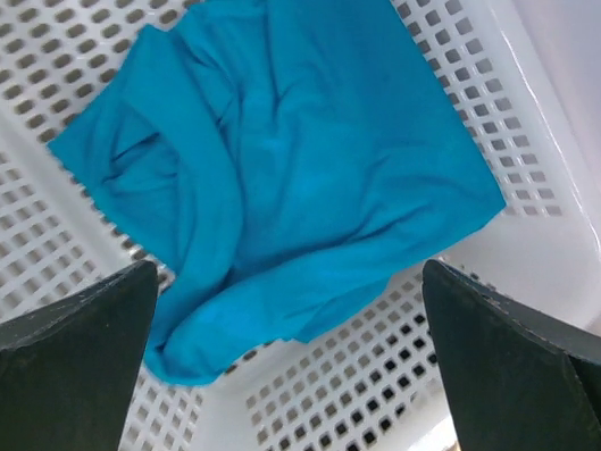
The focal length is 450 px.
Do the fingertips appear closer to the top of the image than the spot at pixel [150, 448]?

yes

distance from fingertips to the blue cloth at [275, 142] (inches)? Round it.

5 inches

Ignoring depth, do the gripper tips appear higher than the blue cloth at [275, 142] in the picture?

no

